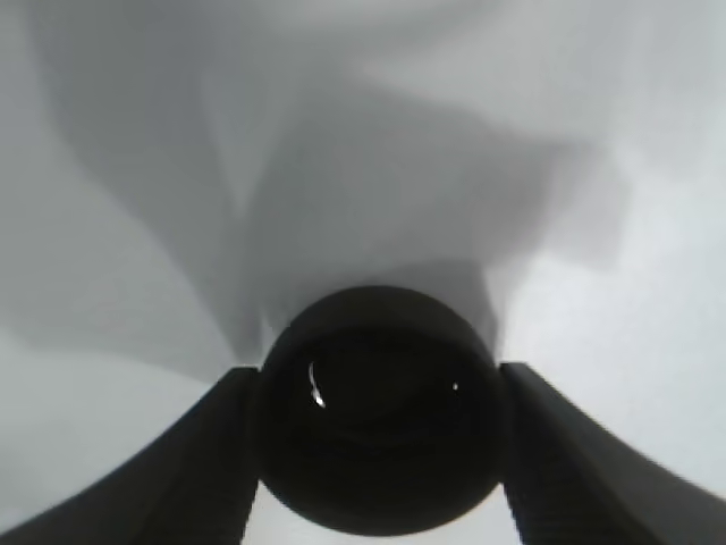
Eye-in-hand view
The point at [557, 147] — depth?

127 millimetres

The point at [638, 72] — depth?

120 millimetres

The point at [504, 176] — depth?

129 millimetres

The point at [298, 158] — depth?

127 millimetres

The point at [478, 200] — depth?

132 millimetres

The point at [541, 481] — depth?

102 millimetres

